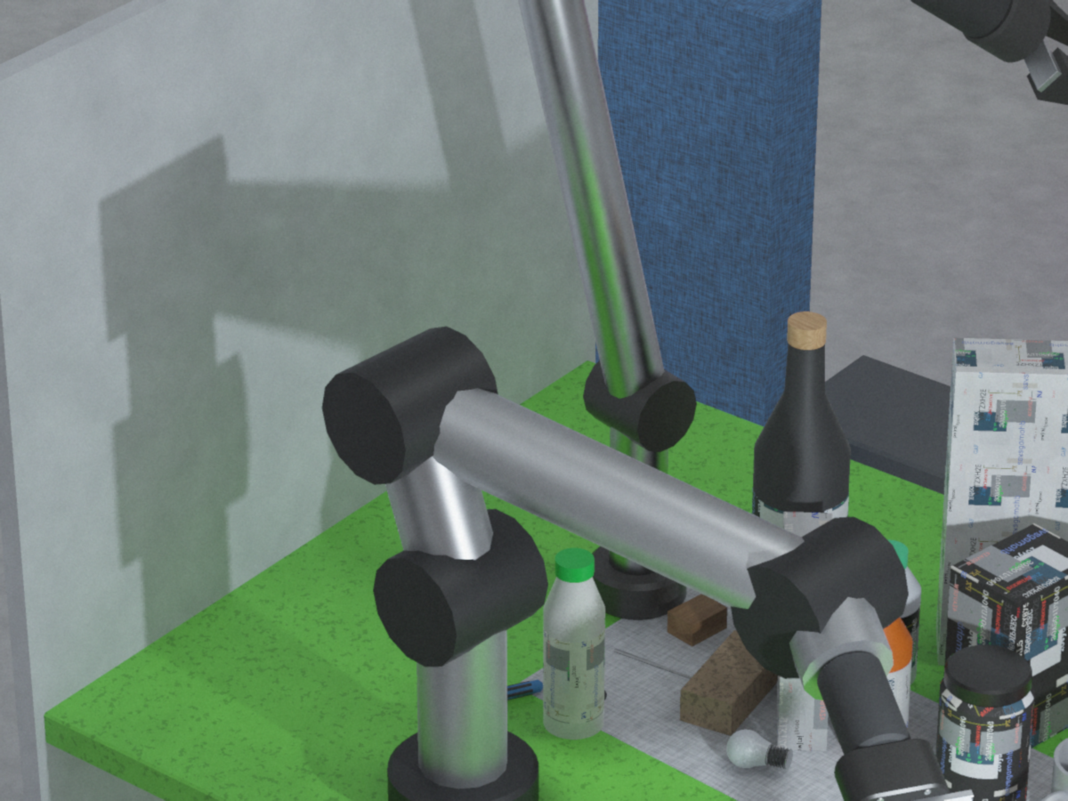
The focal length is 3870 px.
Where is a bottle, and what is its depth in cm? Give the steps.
Pixel: (573, 649)
Opposite edges: (543, 643), (604, 643)
Span in pixels = 604 - 543 = 61 px
Actual span ~ 4.7 cm
Distance = focal length * actual span / span in pixels = 3870 * 4.7 / 61 = 298.2 cm
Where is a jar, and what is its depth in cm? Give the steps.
Pixel: (986, 723)
Opposite edges: (938, 719), (1031, 726)
Span in pixels = sqrt((1031 - 938)**2 + (726 - 719)**2) = 93 px
Actual span ~ 6.9 cm
Distance = focal length * actual span / span in pixels = 3870 * 6.9 / 93 = 287.1 cm
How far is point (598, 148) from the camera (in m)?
2.926
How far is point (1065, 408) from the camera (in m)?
2.983
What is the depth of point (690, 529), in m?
2.765
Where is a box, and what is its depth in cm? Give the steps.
Pixel: (725, 688)
Opposite edges: (700, 668), (750, 713)
Span in pixels = sqrt((750 - 700)**2 + (713 - 668)**2) = 67 px
Actual span ~ 5.3 cm
Distance = focal length * actual span / span in pixels = 3870 * 5.3 / 67 = 306.1 cm
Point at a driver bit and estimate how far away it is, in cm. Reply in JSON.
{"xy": [652, 663], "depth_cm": 310.9}
